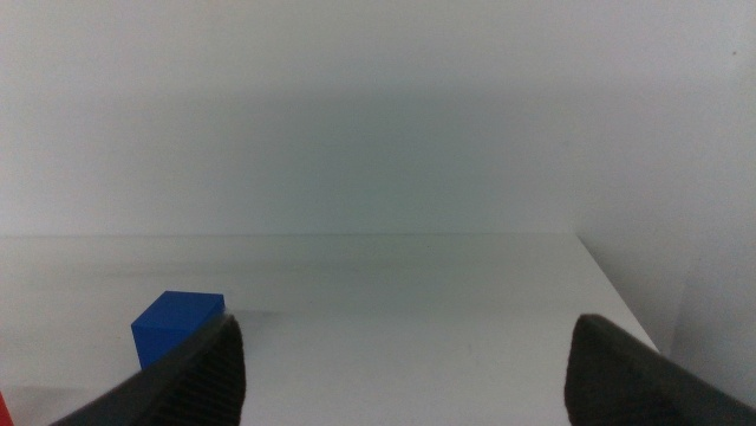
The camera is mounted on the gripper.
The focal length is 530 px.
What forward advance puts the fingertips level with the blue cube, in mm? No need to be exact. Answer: 234 mm from the fingertips.
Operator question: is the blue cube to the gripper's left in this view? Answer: yes
